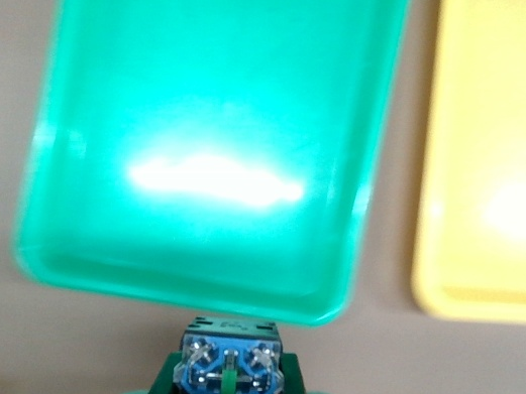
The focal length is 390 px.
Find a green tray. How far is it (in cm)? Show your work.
Location: (67, 143)
Edges: (41, 101), (375, 167)
Size in pixels = √((375 − 41)² + (167 − 101)²) = 340 px
Actual size ≈ 25.1 cm
Depth = focal length × actual size / size in pixels = 390 × 25.1 / 340 = 28.8 cm
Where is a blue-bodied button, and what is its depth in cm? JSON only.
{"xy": [230, 379], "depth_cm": 13.2}
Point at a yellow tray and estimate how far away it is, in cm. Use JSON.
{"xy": [460, 192], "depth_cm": 35.0}
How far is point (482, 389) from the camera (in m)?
0.366
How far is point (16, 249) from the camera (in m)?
0.274
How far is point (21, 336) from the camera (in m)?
0.300
